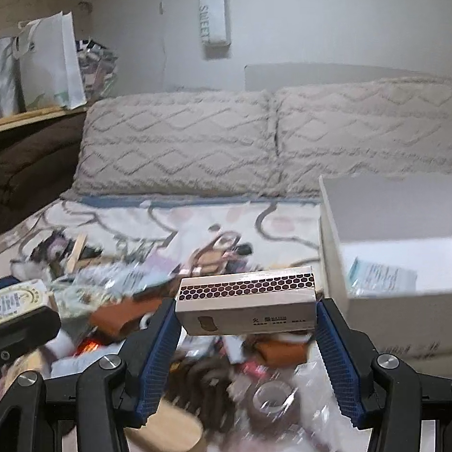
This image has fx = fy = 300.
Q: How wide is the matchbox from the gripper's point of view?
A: 0.024 m
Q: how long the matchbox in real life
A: 0.053 m
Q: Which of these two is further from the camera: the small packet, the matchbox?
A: the small packet
